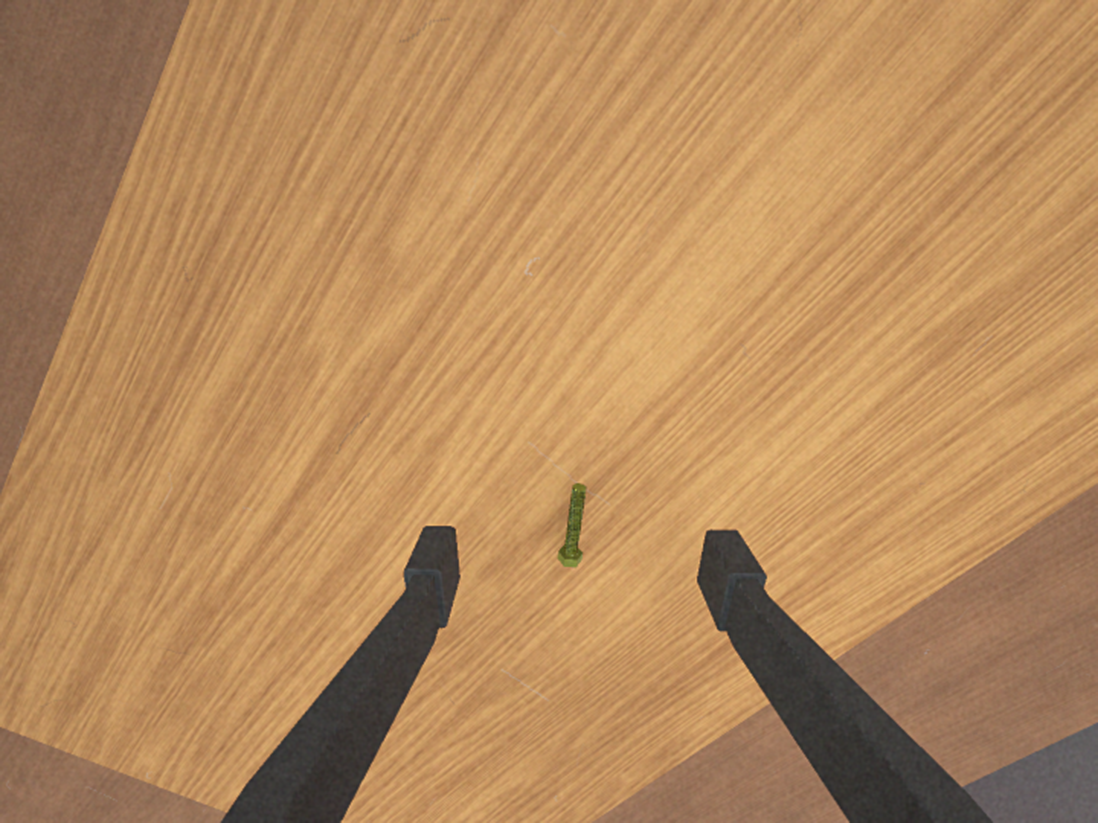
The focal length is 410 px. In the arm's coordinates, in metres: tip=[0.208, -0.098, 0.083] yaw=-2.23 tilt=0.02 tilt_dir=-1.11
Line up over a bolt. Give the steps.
Bolt: pixel (572, 531)
Going straight down, the gripper lands at: (573, 497)
Error right in the image ≈ 0.000 m
Error up in the image ≈ -0.015 m
Image right, in the arm's axes = (cos(yaw), sin(yaw)) = (cos(-2.23), sin(-2.23)) = (-0.612, -0.790)
Image up, in the arm's axes = (-sin(yaw), cos(yaw)) = (0.790, -0.612)
Move = error right × image right + error up × image up = 0.000 × (-0.612, -0.790) + (-0.015) × (0.790, -0.612) = (-0.012, 0.009) m
New position = tip + move = (0.208, -0.098) + (-0.012, 0.009) = (0.196, -0.089) m
Distance to move = √((-0.012)² + 0.009²) = 0.015 m
Lined up already (within 0.02 m)? 0.015 < 0.02, so yes
